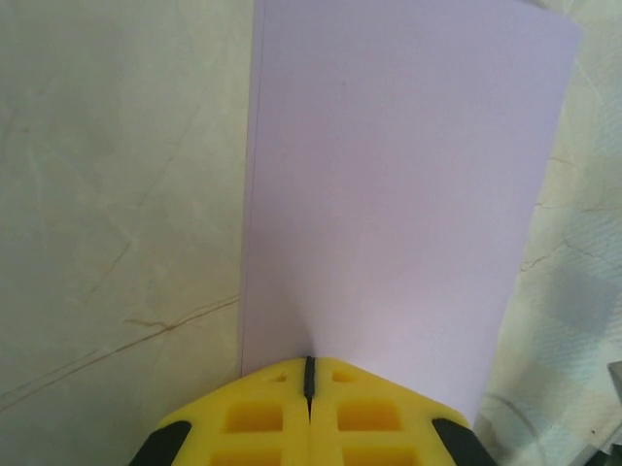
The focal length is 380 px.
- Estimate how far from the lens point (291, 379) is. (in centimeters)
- Its depth is about 7.8 centimeters.
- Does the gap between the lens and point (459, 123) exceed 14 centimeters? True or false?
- False.
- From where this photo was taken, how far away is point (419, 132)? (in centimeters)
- It's about 8.5 centimeters away.
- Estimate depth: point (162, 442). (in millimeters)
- About 57 millimeters from the camera.
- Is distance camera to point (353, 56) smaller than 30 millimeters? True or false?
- False.
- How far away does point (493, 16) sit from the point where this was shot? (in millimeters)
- About 83 millimeters.
